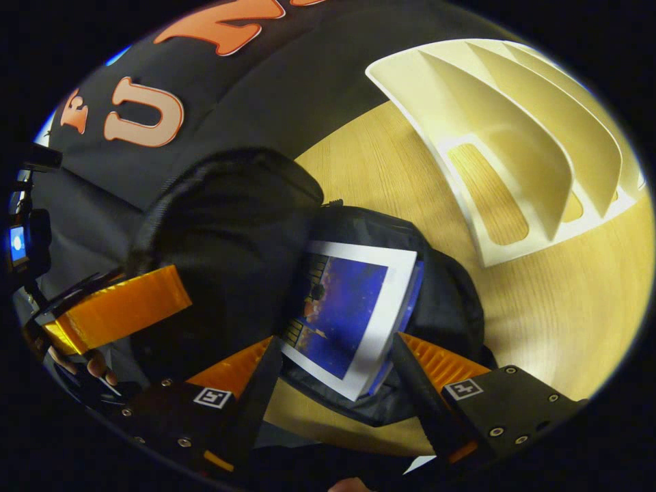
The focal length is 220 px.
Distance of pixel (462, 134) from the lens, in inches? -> 9.7
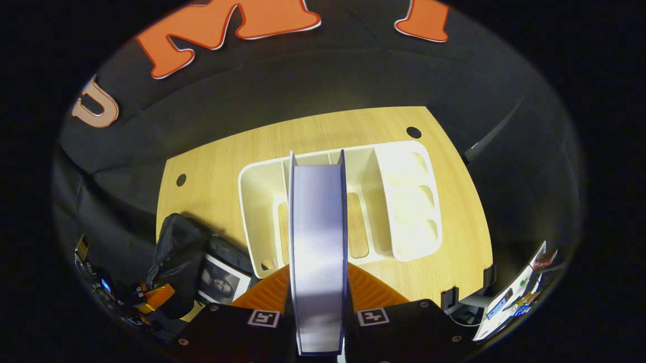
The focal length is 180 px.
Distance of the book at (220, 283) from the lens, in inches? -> 13.0
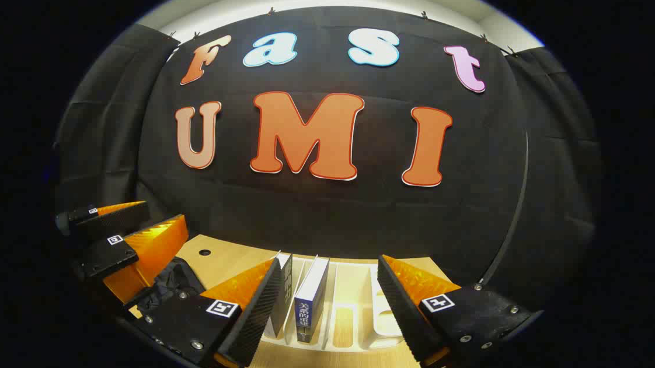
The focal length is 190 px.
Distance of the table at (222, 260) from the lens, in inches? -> 22.8
